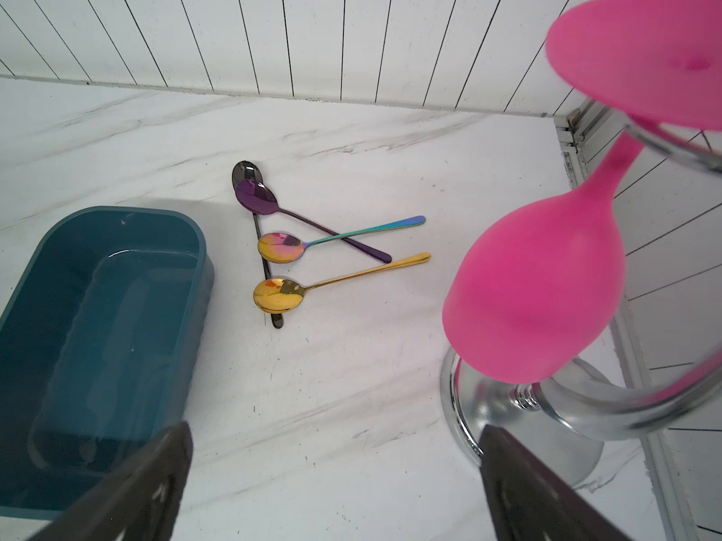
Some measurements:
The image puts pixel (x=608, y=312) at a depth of 158 mm.
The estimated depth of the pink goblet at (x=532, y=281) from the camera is 154 mm.
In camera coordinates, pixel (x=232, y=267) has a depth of 347 mm.
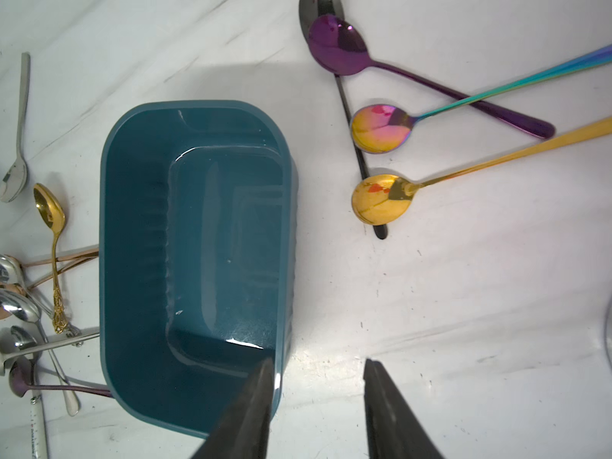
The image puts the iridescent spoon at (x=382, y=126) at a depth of 206 mm.
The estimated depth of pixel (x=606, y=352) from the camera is 190 mm.
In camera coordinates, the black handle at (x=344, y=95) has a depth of 230 mm.
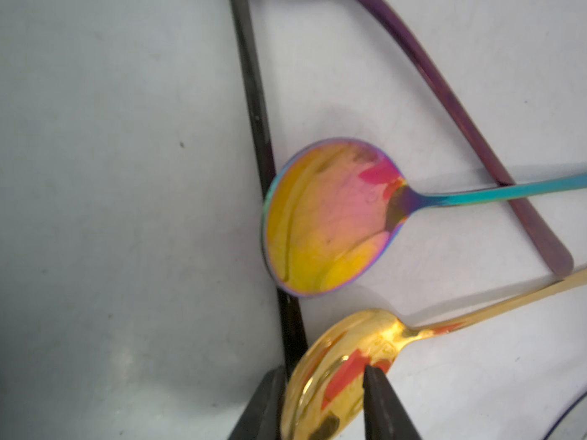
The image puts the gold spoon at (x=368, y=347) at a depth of 92 mm.
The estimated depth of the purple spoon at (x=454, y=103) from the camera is 87 mm.
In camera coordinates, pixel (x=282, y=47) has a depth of 73 mm.
